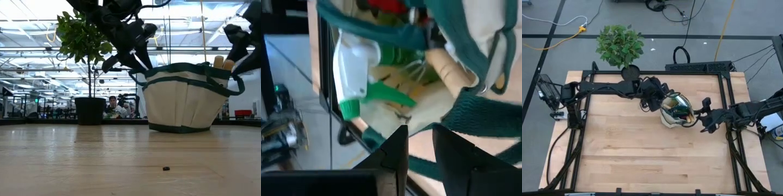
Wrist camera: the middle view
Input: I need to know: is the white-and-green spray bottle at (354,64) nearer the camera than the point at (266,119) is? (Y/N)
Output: Y
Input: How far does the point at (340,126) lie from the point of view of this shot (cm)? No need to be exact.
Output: 49 centimeters
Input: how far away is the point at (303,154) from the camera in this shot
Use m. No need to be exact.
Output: 4.49 meters
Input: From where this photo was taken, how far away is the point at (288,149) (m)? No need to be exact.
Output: 4.14 meters
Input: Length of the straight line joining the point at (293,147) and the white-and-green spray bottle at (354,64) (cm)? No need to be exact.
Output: 466 centimeters
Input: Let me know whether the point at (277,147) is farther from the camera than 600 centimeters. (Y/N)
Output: N
